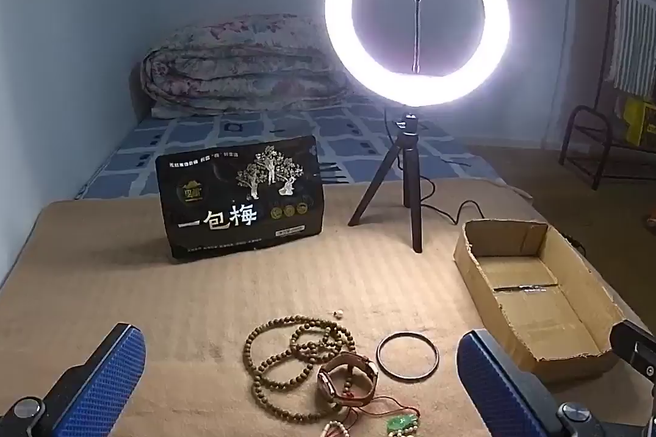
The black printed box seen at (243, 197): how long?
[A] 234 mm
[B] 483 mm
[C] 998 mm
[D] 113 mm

[A]

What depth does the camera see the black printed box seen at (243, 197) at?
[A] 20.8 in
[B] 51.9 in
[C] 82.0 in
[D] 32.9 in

[A]

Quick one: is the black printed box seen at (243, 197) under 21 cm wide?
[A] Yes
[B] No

[A]

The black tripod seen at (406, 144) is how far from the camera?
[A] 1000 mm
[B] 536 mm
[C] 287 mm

[B]

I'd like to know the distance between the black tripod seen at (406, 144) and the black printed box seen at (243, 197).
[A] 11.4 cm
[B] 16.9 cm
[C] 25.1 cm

[C]

